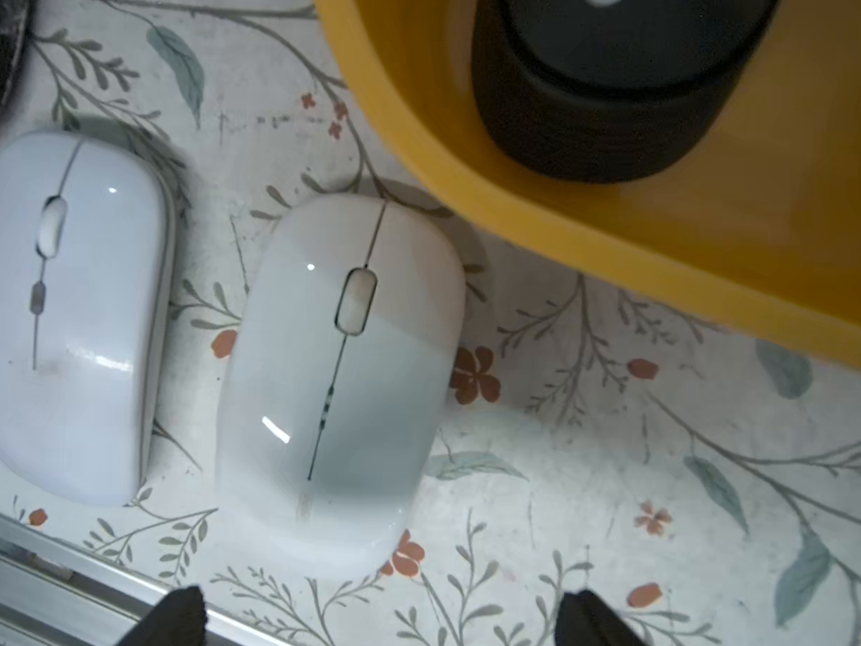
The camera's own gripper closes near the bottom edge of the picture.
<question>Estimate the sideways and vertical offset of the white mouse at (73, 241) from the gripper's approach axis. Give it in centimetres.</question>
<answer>Move 8.7 cm to the left and 5.3 cm up.</answer>
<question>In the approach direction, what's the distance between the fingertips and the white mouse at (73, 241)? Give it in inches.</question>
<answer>About 2.6 in along the axis.</answer>
